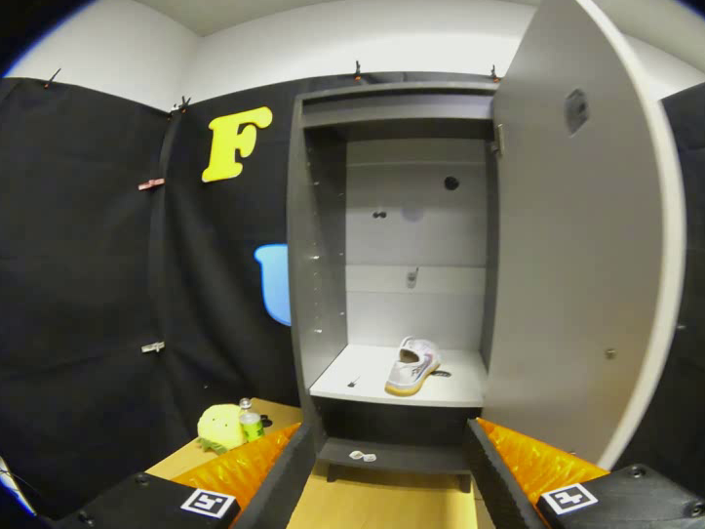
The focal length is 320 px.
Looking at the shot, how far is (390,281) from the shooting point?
2.565 ft

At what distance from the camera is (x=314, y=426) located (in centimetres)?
54.8

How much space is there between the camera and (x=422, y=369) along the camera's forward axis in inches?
22.06

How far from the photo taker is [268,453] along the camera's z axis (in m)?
0.107

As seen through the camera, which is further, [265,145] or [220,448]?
[265,145]

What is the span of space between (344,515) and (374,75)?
4.457ft

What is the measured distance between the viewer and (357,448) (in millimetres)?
569

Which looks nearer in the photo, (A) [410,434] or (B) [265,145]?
(A) [410,434]

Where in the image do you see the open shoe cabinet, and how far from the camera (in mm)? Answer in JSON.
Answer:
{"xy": [399, 260], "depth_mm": 771}

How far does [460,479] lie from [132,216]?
1.345 metres

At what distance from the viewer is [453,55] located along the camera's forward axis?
32.34 inches

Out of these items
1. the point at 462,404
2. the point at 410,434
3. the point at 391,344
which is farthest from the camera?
the point at 391,344

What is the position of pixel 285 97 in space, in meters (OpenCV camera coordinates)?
(-0.248, -0.661, 0.944)

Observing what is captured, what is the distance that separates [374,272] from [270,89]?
0.840 metres

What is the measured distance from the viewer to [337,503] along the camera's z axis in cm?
49.5

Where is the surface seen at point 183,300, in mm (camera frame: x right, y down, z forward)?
(-602, 129, 1018)

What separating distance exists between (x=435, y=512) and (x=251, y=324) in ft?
2.676

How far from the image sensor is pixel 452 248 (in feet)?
2.401
